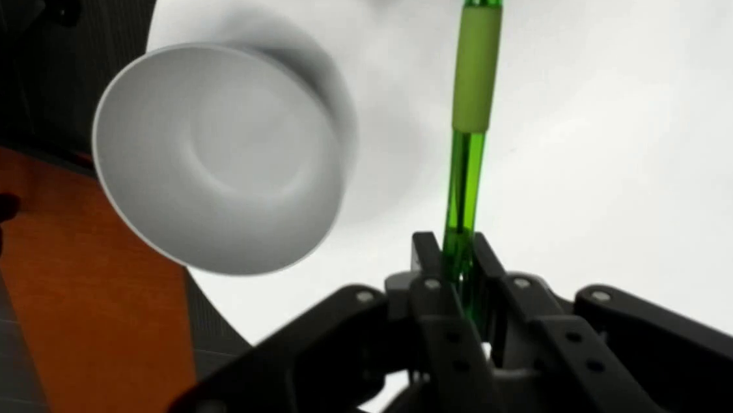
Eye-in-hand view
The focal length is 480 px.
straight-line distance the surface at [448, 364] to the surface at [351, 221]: 12.8 inches
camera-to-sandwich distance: Can't see any sandwich
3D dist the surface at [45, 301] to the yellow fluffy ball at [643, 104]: Not in this picture
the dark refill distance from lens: 5.9 inches
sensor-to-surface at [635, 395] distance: 3.1 inches
